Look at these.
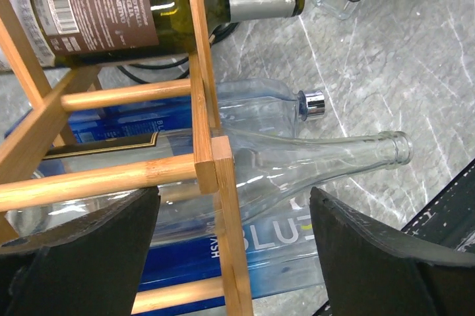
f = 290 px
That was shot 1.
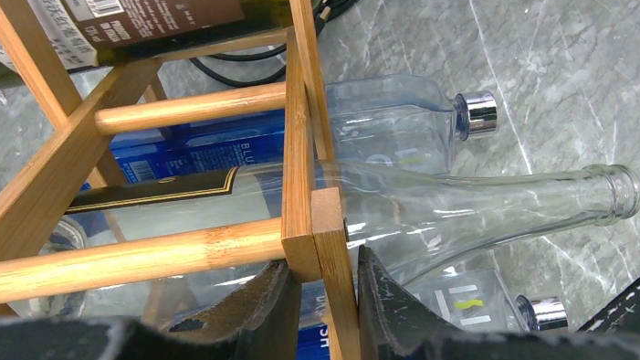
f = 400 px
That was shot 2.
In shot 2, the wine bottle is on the right.
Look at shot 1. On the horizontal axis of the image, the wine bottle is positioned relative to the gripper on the left.
